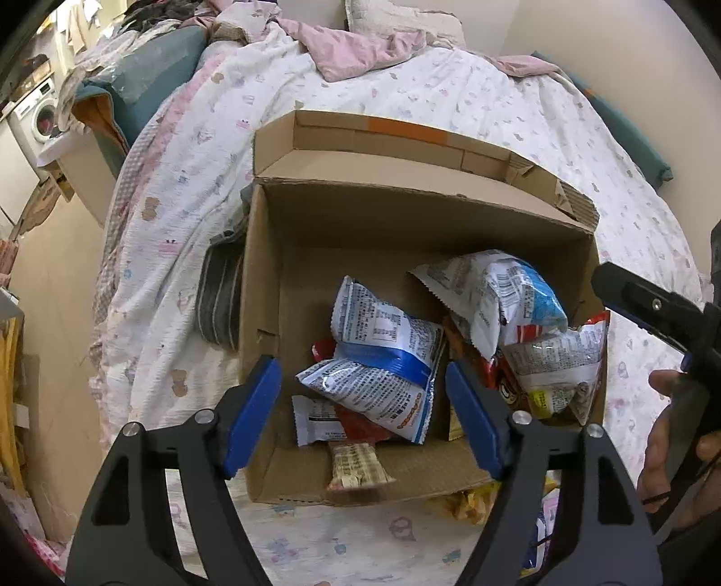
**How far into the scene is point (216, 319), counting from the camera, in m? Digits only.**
0.213

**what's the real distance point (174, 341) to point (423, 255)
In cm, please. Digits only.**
25.5

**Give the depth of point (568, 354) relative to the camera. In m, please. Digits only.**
0.164

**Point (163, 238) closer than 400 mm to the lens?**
Yes.

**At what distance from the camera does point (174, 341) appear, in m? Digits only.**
0.220

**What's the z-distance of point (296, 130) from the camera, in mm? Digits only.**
273

